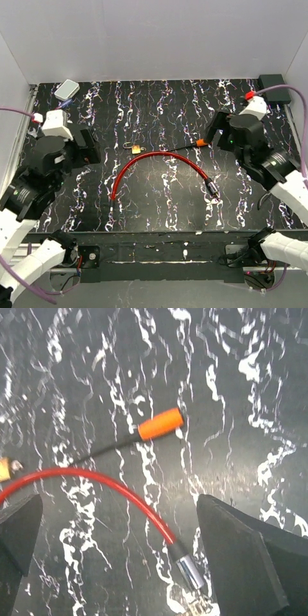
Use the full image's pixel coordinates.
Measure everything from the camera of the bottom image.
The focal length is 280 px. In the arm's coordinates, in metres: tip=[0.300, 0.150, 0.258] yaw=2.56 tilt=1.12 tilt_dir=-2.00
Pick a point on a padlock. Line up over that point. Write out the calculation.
Padlock: at (1, 469)
Going straight down, the gripper lands at: (169, 516)
Offset right in the picture ≈ -0.265 m
Offset up in the picture ≈ 0.079 m
Picture right, in the arm's axes = (cos(yaw), sin(yaw)) = (cos(2.56), sin(2.56)) = (-0.836, 0.549)
Picture up, in the arm's axes = (-sin(yaw), cos(yaw)) = (-0.549, -0.836)
Move = offset right · picture right + offset up · picture up = -0.265 · (-0.836, 0.549) + 0.079 · (-0.549, -0.836) = (0.178, -0.212) m
Target = tip + move = (0.300, 0.150) + (0.178, -0.212) = (0.478, -0.062) m
Length of the move = √(0.178² + (-0.212)²) = 0.277 m
Lined up to begin with (within 0.02 m)? 0.277 ≥ 0.02, so no
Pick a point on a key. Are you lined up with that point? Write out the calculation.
Key: at (160, 423)
Going straight down, the gripper lands at: (169, 516)
Offset right in the picture ≈ -0.003 m
Offset up in the picture ≈ 0.124 m
Picture right, in the arm's axes = (cos(yaw), sin(yaw)) = (cos(2.56), sin(2.56)) = (-0.836, 0.549)
Picture up, in the arm's axes = (-sin(yaw), cos(yaw)) = (-0.549, -0.836)
Move = offset right · picture right + offset up · picture up = -0.003 · (-0.836, 0.549) + 0.124 · (-0.549, -0.836) = (-0.066, -0.105) m
Target = tip + move = (0.300, 0.150) + (-0.066, -0.105) = (0.234, 0.045) m
Length of the move = √((-0.066)² + (-0.105)²) = 0.124 m
Lined up (within 0.02 m)? 0.124 ≥ 0.02, so no
